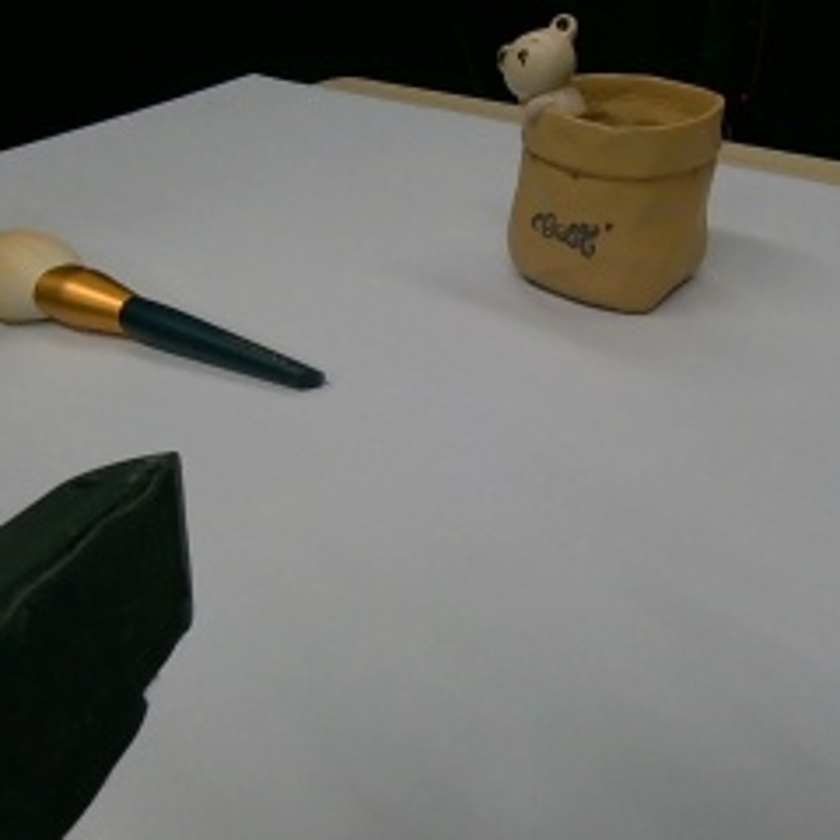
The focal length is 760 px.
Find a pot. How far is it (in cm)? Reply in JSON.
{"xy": [610, 187], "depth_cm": 28.6}
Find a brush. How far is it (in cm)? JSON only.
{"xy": [117, 309], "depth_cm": 31.6}
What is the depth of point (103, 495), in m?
0.073
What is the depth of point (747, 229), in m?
0.373
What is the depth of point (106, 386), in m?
0.300
